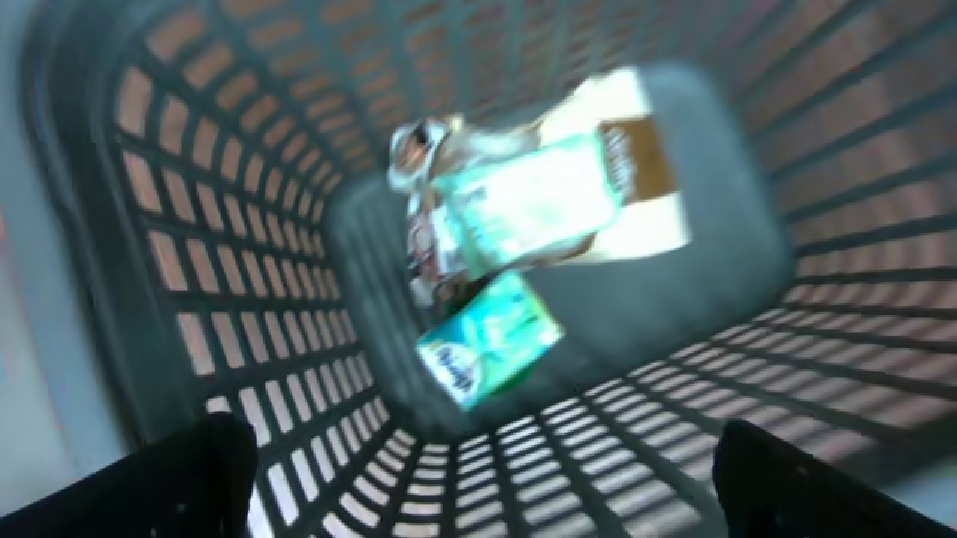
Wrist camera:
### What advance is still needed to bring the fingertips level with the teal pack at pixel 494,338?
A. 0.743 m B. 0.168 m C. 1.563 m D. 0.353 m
B.

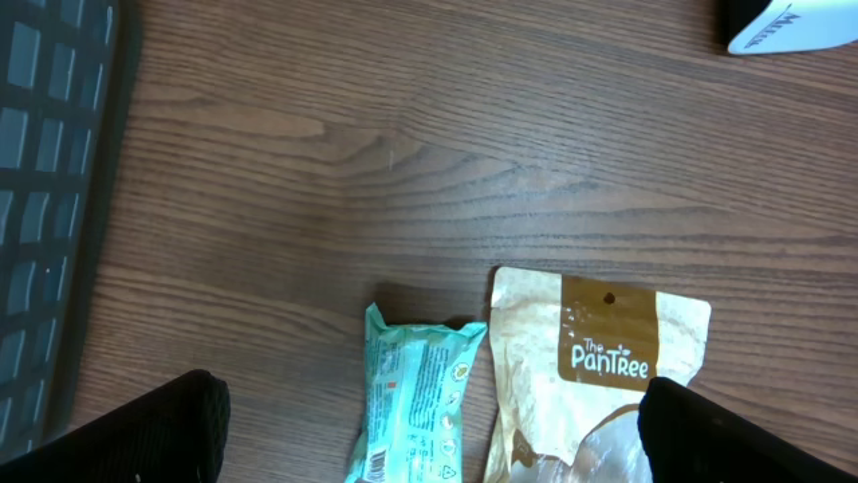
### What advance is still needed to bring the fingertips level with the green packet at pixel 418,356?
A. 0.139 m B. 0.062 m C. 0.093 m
A.

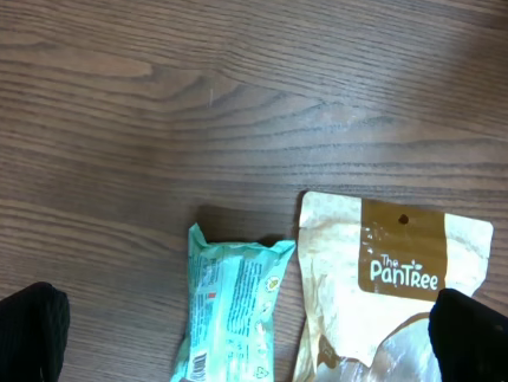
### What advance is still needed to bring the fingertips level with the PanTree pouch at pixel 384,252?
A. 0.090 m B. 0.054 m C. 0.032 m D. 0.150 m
D.

